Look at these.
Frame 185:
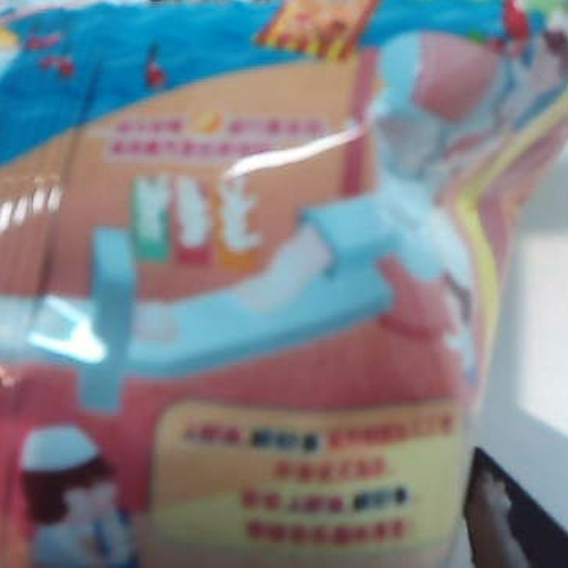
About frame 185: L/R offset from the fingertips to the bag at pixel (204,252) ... 0.005 m right
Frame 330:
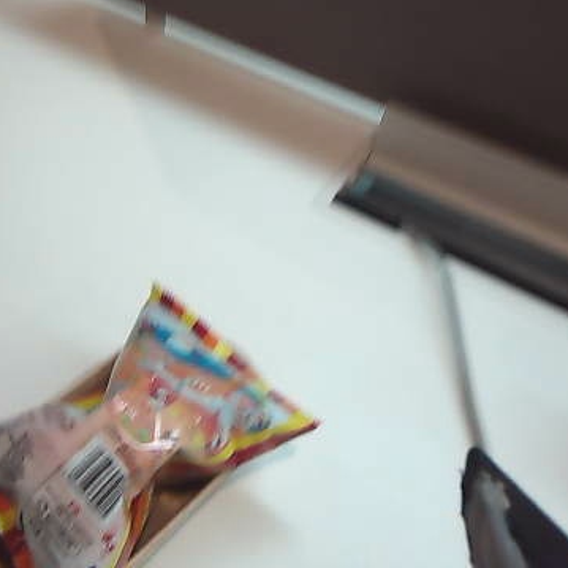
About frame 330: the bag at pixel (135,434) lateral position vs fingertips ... 0.052 m left
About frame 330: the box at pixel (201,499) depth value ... 0.453 m
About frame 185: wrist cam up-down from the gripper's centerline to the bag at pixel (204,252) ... 0.044 m up
